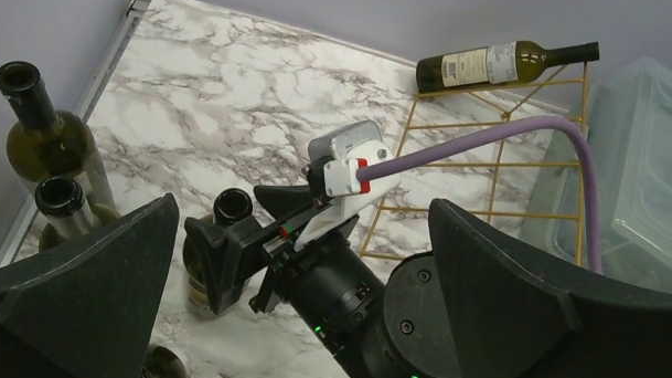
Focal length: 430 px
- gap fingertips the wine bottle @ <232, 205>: 18.5 cm
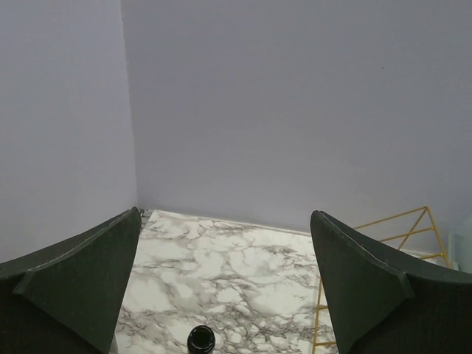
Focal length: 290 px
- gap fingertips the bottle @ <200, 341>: 21.0 cm
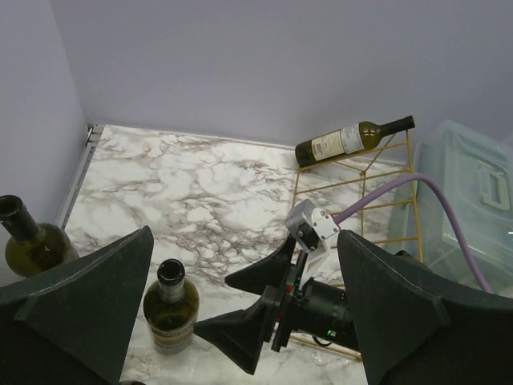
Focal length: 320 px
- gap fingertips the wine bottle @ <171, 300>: 26.3 cm
